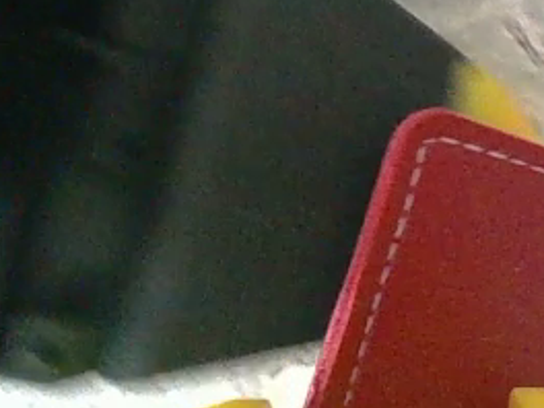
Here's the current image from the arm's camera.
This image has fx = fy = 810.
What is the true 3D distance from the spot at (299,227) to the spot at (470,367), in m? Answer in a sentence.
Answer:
In the real scene, the spot at (299,227) and the spot at (470,367) are separated by 0.026 meters, point to point.
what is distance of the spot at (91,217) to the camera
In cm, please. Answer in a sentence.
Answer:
The spot at (91,217) lies at roughly 10.4 centimeters from the camera.
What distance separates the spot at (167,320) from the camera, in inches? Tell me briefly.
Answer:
The depth of the spot at (167,320) is 3.9 inches.
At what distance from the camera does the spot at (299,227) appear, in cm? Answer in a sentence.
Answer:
The estimated depth of the spot at (299,227) from the camera is 9.9 centimeters.
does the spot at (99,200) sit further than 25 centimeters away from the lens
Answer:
no
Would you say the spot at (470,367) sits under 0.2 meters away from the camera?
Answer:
yes
